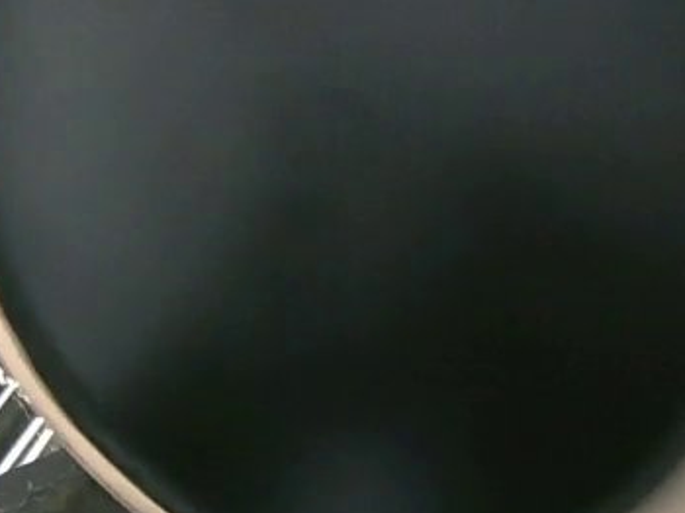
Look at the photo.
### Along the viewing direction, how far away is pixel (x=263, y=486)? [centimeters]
About 8.7 centimeters.

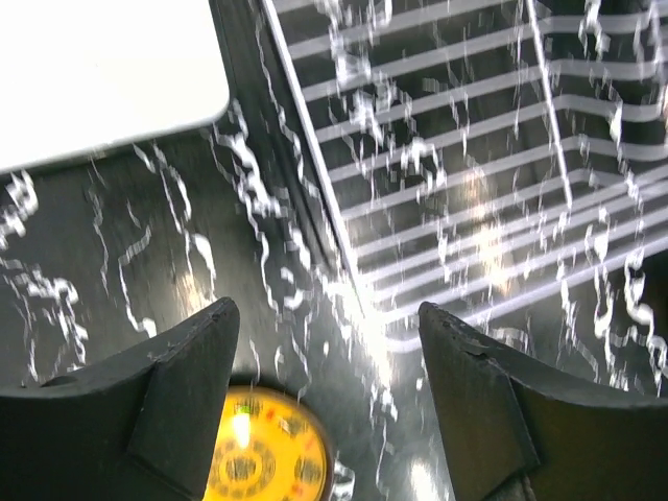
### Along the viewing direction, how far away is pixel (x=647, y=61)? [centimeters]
About 35.8 centimeters.

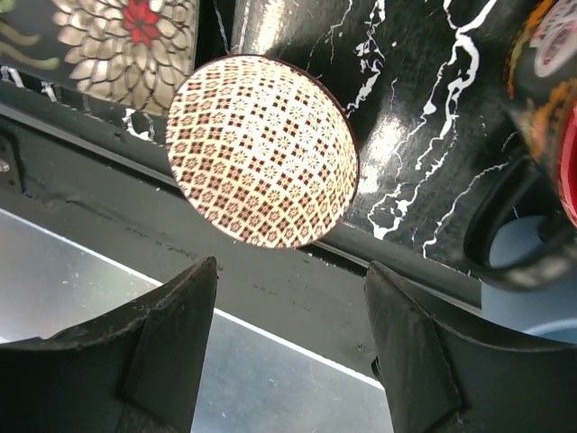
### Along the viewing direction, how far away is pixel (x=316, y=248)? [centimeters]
About 30.1 centimeters.

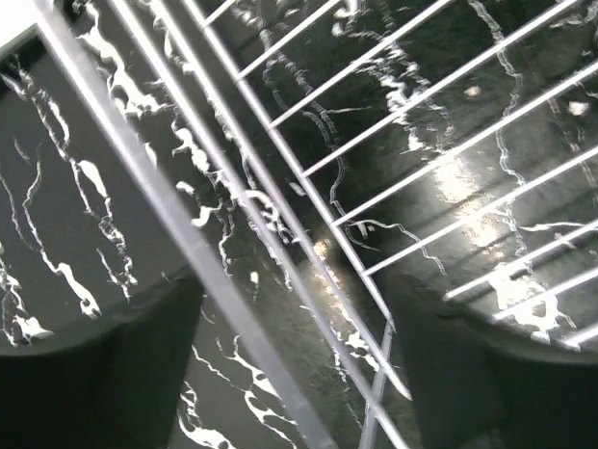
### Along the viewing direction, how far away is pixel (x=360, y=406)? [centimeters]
About 22.6 centimeters.

